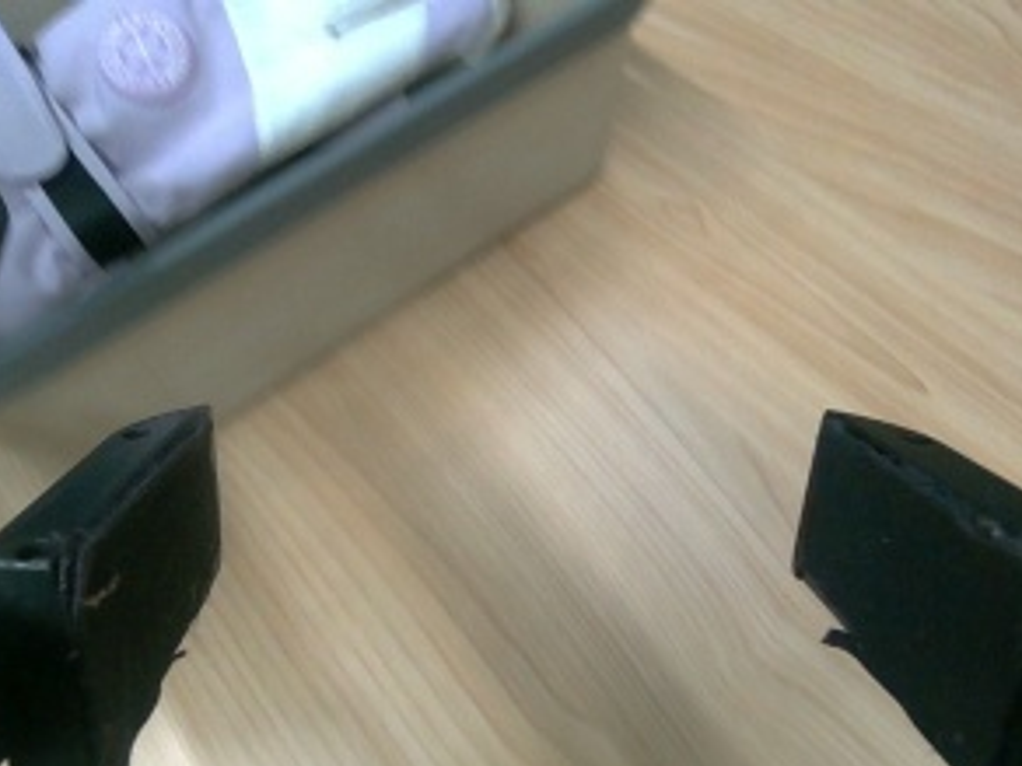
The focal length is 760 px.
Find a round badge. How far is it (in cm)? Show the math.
Location: (141, 43)
Endpoints: (99, 55), (190, 55)
Apparent size = 190 - 99 = 91 px
True size ≈ 2.9 cm
Distance from the camera = focal length * true size / apparent size = 760 * 2.9 / 91 = 24.2 cm
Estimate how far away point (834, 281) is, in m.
0.269
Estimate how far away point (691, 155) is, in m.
0.303
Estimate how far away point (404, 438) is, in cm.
25.9
